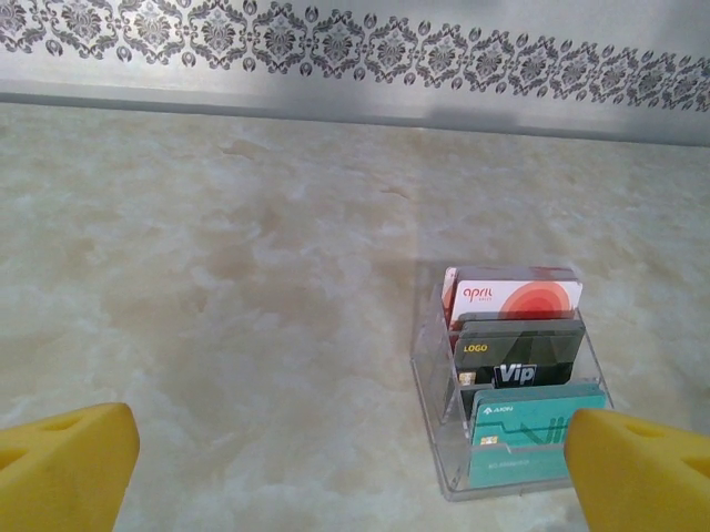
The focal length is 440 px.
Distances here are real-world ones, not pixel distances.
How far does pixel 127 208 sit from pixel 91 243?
0.043 metres

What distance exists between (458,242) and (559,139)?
0.273 meters

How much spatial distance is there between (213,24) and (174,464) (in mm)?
388

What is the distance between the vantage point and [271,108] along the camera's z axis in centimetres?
48.7

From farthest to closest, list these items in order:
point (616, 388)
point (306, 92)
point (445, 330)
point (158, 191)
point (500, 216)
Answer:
point (306, 92) → point (500, 216) → point (158, 191) → point (616, 388) → point (445, 330)

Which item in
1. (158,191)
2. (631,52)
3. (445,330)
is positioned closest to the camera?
(445,330)

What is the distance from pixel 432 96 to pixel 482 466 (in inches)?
16.44

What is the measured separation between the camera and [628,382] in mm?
339

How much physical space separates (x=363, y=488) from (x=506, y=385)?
108 millimetres

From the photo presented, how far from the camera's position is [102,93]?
443mm

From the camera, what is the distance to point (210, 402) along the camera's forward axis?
0.889 feet

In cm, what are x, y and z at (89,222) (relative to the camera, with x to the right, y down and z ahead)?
(-20.3, -3.7, 34.1)

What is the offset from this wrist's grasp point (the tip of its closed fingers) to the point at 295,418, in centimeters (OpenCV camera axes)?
(-3.4, 6.0, 18.1)

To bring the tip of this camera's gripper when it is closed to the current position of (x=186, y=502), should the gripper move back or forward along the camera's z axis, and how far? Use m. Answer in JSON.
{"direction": "forward", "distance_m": 0.141}

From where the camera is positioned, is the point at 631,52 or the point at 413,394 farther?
the point at 631,52

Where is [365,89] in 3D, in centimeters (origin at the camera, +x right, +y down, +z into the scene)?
(2.0, -20.6, 49.7)

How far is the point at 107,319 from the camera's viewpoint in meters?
0.293

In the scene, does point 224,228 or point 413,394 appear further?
point 224,228

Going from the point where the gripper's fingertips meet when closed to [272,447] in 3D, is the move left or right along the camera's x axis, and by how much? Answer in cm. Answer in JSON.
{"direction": "left", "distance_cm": 4.6}

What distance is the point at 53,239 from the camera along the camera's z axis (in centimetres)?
32.5

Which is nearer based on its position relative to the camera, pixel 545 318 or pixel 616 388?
pixel 545 318

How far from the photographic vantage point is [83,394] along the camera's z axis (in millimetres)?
260

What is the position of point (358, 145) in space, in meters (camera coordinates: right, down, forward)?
(0.012, -0.133, 0.469)

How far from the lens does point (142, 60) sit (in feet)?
1.405

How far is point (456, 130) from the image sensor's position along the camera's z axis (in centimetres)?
55.9

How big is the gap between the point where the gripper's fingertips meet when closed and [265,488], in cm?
18.4

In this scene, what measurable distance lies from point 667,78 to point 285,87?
1.616 ft
